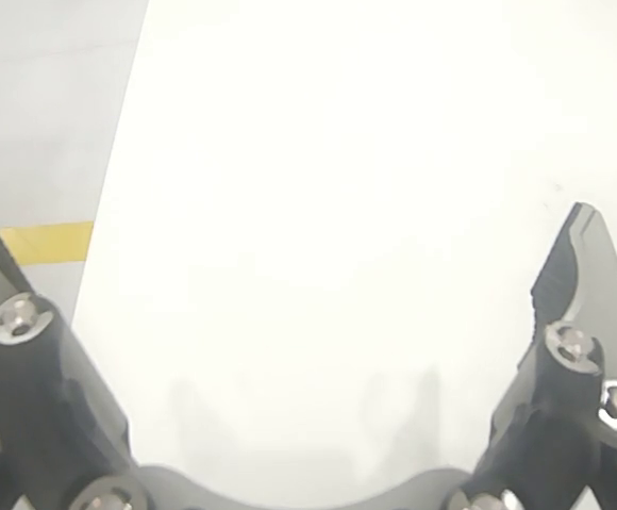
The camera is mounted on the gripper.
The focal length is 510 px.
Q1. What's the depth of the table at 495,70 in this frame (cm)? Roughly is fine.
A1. 36 centimeters

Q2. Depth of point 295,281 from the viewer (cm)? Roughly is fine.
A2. 31 centimeters

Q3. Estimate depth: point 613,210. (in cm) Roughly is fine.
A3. 29 centimeters

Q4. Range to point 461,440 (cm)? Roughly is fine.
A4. 26 centimeters

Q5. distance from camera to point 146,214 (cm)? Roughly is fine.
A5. 35 centimeters

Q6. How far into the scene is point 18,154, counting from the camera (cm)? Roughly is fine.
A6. 138 centimeters

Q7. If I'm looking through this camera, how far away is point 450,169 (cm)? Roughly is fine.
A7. 32 centimeters

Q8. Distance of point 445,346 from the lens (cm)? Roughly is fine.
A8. 28 centimeters

